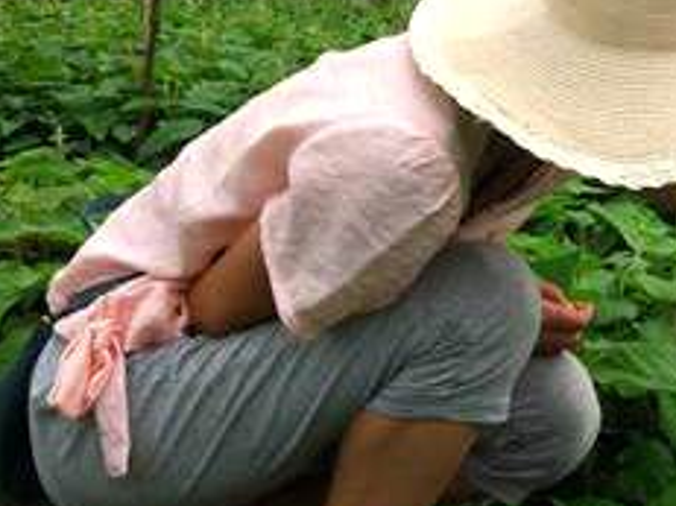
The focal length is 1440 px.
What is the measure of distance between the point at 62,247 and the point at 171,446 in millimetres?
911

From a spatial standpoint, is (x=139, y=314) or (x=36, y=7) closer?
(x=139, y=314)

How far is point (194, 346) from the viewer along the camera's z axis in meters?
1.58

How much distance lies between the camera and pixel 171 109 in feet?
13.4

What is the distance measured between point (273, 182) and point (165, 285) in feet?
0.65

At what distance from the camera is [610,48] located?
1.34 m

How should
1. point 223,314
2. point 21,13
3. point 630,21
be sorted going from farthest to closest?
point 21,13
point 223,314
point 630,21

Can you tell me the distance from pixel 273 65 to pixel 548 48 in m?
3.24

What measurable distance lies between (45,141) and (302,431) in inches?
111

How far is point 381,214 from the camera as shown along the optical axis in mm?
1367

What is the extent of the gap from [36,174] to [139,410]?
134 cm

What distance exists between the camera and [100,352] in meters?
1.58

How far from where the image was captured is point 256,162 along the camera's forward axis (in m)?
1.49

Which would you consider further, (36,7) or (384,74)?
(36,7)

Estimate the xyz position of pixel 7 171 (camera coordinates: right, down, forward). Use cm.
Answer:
(-62, -16, 285)

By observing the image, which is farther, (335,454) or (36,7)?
(36,7)

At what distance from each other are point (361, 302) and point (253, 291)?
0.13 m

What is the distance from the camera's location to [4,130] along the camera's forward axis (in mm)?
4053

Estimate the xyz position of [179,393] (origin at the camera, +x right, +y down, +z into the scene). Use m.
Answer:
(-0.16, 0.15, 1.56)

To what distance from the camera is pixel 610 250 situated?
2718 mm

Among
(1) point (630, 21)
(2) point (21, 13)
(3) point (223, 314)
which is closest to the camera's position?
(1) point (630, 21)

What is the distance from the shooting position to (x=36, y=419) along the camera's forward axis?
1.66 metres

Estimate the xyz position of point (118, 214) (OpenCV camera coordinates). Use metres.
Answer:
(-0.25, -0.04, 1.72)
